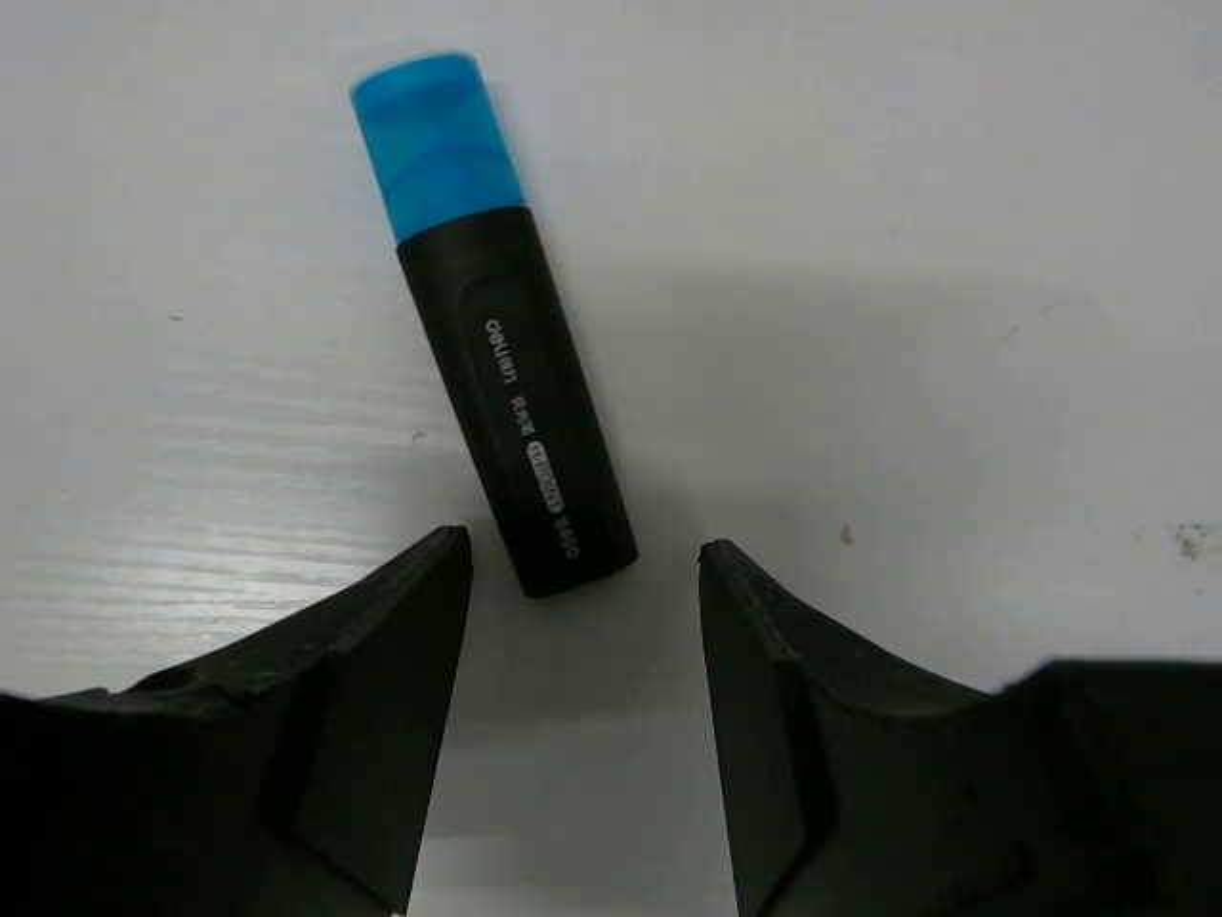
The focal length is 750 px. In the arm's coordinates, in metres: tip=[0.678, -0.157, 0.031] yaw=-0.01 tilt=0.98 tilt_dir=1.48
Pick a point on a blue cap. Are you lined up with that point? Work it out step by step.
Blue cap: at (440, 146)
Where the gripper would land if it went straight down: (580, 549)
Error right in the picture ≈ -0.028 m
Error up in the picture ≈ 0.076 m
Picture right, in the arm's axes = (cos(yaw), sin(yaw)) = (cos(-0.01), sin(-0.01)) = (1.000, -0.010)
Picture up, in the arm's axes = (-sin(yaw), cos(yaw)) = (0.010, 1.000)
Move = error right × picture right + error up × picture up = -0.028 × (1.000, -0.010) + 0.076 × (0.010, 1.000) = (-0.027, 0.076) m
New position = tip + move = (0.678, -0.157) + (-0.027, 0.076) = (0.651, -0.081) m
Length of the move = √((-0.027)² + 0.076²) = 0.081 m
Lined up (within 0.02 m)? 0.081 ≥ 0.02, so no
